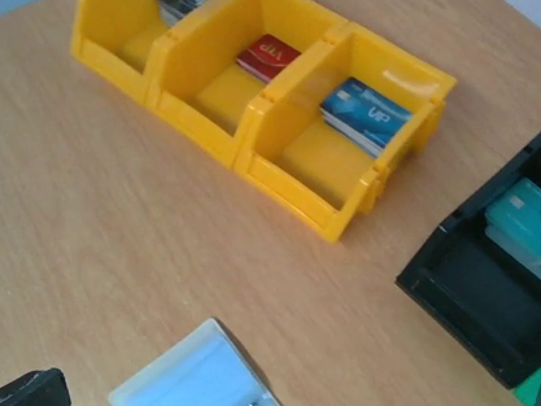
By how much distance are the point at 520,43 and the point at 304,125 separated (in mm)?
275

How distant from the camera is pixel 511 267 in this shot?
1.444 ft

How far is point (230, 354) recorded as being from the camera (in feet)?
1.331

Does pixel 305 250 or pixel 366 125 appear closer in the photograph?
pixel 305 250

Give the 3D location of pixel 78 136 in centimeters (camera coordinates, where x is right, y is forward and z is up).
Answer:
(-20.0, 54.5, 6.9)

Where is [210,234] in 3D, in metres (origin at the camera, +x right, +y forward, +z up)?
(-0.055, 0.479, -0.029)

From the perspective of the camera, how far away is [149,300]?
0.451 metres

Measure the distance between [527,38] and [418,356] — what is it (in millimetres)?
392

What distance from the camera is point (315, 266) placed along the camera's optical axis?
454mm

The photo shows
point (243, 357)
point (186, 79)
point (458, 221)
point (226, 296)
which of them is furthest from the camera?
point (186, 79)

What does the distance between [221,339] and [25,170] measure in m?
0.277

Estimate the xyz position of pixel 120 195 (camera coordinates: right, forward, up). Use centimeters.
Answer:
(-14.6, 50.7, 0.7)

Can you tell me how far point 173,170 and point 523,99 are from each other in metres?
0.373

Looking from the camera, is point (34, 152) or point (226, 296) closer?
point (226, 296)

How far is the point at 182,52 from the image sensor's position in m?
0.503

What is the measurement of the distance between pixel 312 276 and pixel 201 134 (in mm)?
171

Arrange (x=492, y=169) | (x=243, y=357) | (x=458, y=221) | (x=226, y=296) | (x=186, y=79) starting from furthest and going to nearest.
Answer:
(x=186, y=79) > (x=492, y=169) > (x=226, y=296) > (x=243, y=357) > (x=458, y=221)

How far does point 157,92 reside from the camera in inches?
19.89

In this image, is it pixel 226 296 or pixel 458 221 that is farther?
pixel 226 296

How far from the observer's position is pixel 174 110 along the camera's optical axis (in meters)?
0.504

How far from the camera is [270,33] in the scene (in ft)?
1.903

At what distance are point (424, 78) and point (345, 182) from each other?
0.393 ft

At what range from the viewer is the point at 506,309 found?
0.423 m
